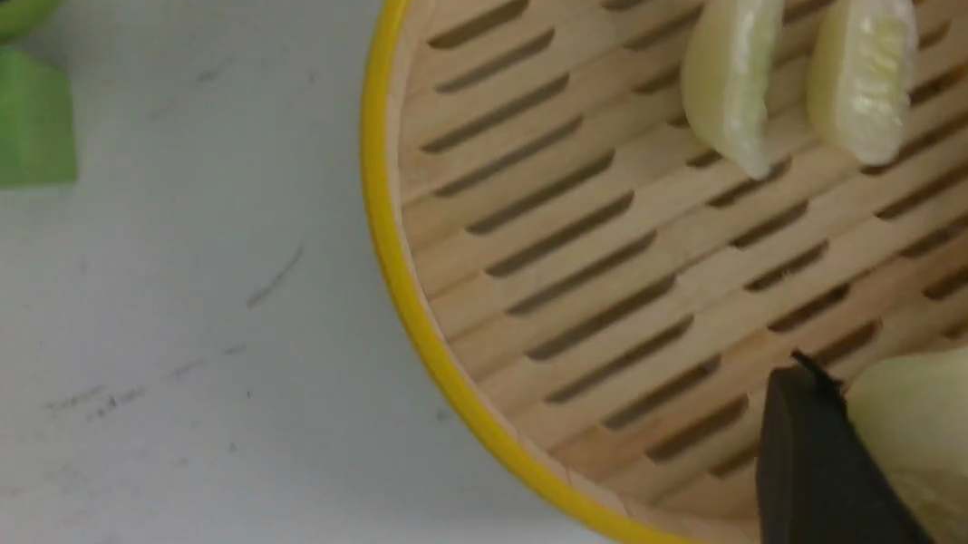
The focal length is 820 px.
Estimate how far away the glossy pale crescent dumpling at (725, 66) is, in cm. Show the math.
Physical size ≈ 2.7 cm
Endpoints: (684, 63), (771, 70)
Size in pixels = √((771 - 684)² + (70 - 63)²) = 87 px
Distance = focal length · physical size / size in pixels = 820 · 2.7 / 87 = 25.4 cm
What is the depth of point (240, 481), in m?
0.262
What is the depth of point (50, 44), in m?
0.270
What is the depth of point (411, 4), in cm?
22.3
